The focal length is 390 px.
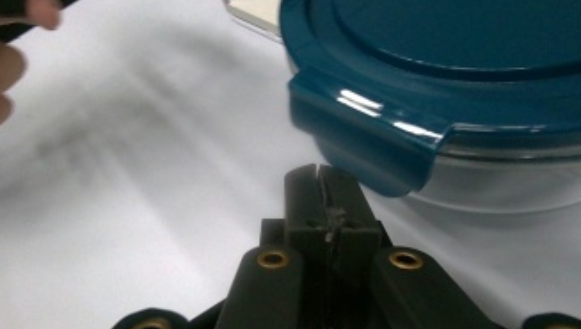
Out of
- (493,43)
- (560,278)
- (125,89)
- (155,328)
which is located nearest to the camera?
(155,328)

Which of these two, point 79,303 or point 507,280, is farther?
point 79,303

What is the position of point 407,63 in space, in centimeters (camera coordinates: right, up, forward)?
(3.6, 3.1, 12.1)

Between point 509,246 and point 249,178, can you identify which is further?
point 249,178

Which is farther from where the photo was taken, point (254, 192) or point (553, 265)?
point (254, 192)

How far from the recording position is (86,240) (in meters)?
0.212

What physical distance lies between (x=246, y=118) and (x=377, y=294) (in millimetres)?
181

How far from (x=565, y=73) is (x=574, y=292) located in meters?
0.082

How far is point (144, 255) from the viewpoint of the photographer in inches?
7.70

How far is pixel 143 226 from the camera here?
20.8 centimetres

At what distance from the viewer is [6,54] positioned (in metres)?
0.202

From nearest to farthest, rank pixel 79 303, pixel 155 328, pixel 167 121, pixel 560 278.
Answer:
pixel 155 328
pixel 560 278
pixel 79 303
pixel 167 121

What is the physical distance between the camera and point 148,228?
20.6 centimetres

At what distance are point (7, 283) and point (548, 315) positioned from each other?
251 millimetres

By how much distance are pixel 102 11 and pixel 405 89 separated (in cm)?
37.9

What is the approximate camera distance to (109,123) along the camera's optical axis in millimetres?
273

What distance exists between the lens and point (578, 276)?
0.465 feet

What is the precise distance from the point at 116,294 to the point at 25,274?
0.067m

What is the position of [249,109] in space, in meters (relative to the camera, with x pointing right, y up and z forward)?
(-0.026, 0.034, 0.243)

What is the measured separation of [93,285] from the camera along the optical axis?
193 mm

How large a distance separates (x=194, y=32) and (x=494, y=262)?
27.0 cm

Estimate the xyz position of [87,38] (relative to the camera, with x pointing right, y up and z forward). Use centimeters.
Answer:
(-19.2, 11.9, 36.3)

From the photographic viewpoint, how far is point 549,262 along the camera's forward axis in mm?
147
